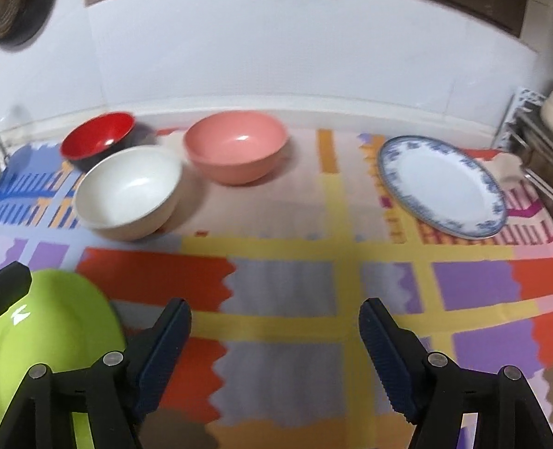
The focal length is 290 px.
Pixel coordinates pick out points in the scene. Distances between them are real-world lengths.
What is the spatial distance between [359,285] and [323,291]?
0.116 feet

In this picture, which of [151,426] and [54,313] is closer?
[151,426]

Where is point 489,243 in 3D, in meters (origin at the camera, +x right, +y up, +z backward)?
(0.271, -0.024, -0.290)

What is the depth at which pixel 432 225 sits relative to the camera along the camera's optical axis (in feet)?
0.962

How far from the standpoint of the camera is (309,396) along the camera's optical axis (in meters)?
0.187

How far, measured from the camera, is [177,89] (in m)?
0.381

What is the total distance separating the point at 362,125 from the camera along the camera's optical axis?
0.408 metres

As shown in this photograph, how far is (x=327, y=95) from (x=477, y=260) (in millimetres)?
308

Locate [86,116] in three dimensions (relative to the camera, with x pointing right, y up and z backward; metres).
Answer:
(-0.331, 0.189, -0.393)

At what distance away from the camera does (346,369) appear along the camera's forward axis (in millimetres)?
202

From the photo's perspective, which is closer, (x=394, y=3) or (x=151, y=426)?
(x=151, y=426)

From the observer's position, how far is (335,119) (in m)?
0.405

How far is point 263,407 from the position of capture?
18.1 centimetres

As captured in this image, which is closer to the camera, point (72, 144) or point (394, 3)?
point (394, 3)

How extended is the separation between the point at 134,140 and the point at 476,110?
581 mm

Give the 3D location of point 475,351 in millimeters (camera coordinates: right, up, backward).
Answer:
(188, -120, -202)

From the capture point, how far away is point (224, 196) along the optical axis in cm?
32.7

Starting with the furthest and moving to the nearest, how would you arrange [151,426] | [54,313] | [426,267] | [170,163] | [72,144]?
[72,144], [170,163], [426,267], [54,313], [151,426]

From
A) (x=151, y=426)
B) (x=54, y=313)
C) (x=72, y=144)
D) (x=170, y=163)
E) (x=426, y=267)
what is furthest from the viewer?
(x=72, y=144)

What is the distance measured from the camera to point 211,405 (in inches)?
7.06

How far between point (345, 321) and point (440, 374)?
0.173 meters

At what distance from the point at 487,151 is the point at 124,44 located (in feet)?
2.072
